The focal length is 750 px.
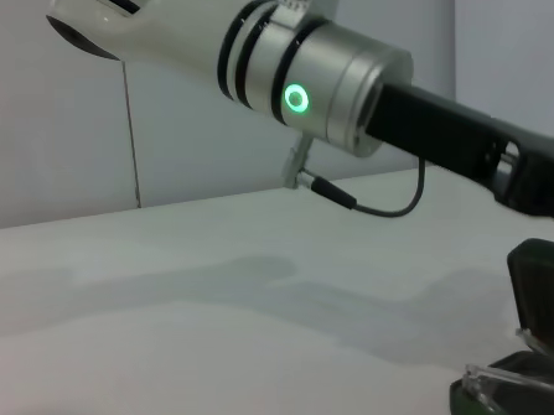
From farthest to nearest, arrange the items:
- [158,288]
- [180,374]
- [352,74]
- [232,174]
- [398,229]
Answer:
[232,174], [398,229], [158,288], [180,374], [352,74]

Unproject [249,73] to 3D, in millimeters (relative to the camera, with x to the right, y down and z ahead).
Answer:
(-14, -68, 376)

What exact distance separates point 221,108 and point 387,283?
0.344 meters

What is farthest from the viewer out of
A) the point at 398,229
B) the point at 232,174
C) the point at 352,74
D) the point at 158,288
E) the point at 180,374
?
the point at 232,174

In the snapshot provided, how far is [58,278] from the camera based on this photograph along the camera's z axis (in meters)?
0.610

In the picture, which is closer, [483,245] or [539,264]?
[539,264]

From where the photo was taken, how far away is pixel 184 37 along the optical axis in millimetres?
384

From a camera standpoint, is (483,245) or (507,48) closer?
(483,245)

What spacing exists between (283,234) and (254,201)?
0.436 ft

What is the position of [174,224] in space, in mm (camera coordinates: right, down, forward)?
(-102, 17, 744)

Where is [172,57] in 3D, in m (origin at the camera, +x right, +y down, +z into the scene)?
(-0.055, -0.079, 0.392)

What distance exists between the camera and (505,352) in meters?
0.441

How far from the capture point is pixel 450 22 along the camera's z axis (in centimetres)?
87.8

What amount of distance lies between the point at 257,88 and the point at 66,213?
18.84 inches

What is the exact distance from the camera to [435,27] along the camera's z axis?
0.874m

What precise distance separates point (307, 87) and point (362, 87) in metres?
0.028

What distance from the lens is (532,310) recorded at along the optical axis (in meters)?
0.389

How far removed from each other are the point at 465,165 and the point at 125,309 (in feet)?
0.929

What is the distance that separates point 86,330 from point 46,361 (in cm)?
4.5

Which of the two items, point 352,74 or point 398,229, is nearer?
point 352,74

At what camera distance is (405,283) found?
0.556 metres

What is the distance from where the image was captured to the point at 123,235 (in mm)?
715

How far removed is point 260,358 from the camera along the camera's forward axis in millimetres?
442
